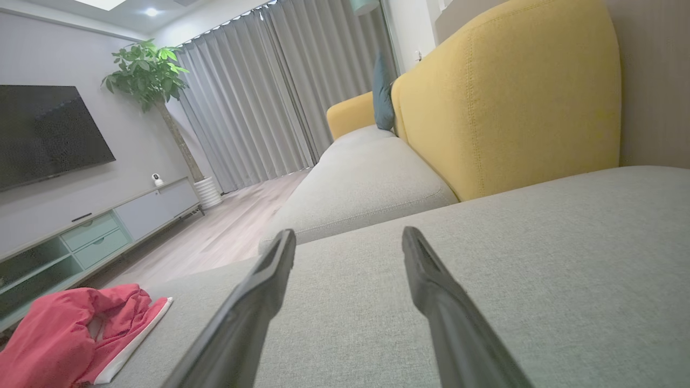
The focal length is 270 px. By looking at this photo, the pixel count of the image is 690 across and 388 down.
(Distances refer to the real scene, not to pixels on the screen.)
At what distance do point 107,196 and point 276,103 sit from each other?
2.23 meters

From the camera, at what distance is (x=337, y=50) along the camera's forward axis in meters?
3.36

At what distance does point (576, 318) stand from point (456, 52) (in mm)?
524

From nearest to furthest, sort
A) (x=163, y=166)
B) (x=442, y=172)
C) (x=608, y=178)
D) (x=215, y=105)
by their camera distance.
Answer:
(x=608, y=178) < (x=442, y=172) < (x=163, y=166) < (x=215, y=105)

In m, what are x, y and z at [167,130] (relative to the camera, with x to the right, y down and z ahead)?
(-2.288, -1.097, 3.368)

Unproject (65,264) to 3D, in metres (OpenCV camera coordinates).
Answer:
(-1.967, 0.344, 1.785)

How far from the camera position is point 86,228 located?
1.90 metres

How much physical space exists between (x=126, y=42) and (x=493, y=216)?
443.8 cm

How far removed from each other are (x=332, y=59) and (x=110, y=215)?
2.95 meters

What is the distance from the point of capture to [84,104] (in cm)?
233.8

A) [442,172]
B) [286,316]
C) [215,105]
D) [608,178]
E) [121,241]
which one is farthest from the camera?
[215,105]

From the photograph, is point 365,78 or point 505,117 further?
point 365,78

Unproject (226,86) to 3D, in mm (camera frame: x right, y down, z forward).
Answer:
(-1635, -1784, 3623)

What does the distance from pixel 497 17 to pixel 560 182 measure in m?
0.32

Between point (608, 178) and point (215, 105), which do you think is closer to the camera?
point (608, 178)

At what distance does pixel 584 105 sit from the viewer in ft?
1.58

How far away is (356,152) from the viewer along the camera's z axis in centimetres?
140.8

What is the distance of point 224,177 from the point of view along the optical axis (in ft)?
13.47

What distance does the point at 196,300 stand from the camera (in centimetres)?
43.6

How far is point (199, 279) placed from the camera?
527 mm

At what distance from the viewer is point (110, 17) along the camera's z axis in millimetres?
2820

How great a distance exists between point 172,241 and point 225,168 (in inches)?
73.01

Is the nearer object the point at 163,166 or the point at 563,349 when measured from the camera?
the point at 563,349
